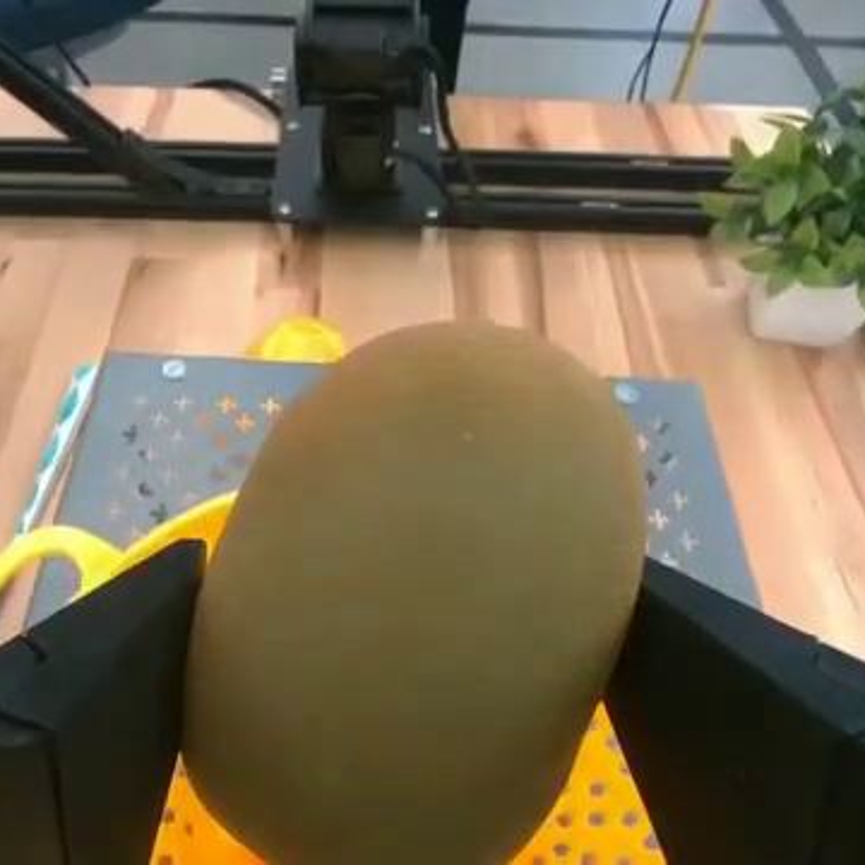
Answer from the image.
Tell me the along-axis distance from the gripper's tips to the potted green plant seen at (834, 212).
Approximately 35 cm.
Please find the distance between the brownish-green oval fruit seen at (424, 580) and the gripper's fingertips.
Looks like 3 cm.
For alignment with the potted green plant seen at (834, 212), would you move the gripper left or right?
Right.
